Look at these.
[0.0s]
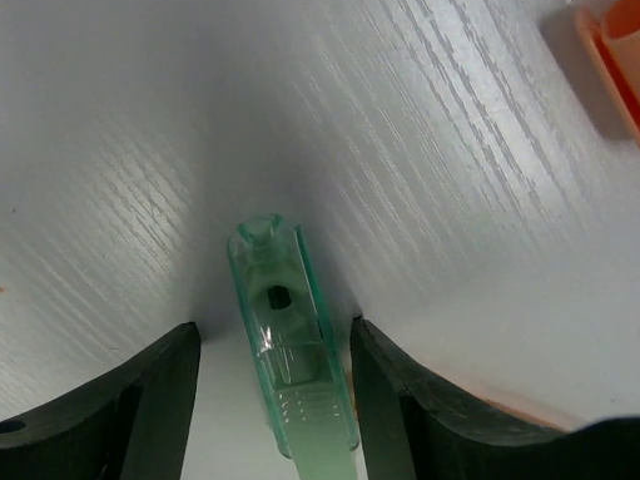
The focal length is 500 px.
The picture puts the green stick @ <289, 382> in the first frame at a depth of 5.7 inches.
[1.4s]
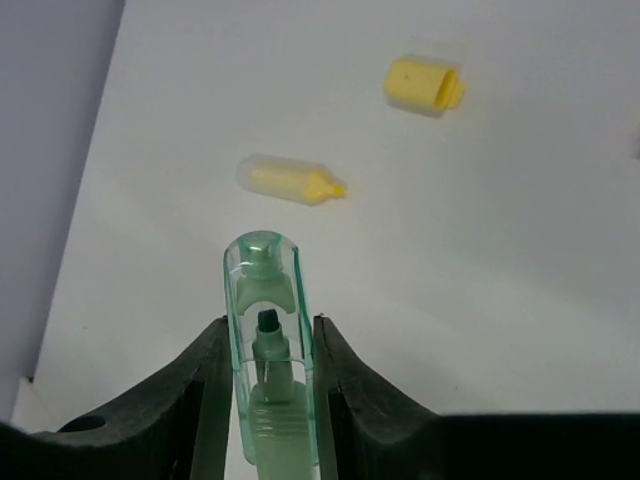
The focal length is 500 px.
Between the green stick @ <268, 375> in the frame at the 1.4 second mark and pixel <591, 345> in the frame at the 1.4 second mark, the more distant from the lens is pixel <591, 345> in the frame at the 1.4 second mark.
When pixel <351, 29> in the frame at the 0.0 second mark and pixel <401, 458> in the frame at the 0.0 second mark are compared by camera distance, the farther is pixel <351, 29> in the frame at the 0.0 second mark.
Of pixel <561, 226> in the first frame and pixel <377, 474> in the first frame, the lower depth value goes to pixel <377, 474> in the first frame.
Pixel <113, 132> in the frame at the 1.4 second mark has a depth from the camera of 21.5 inches.
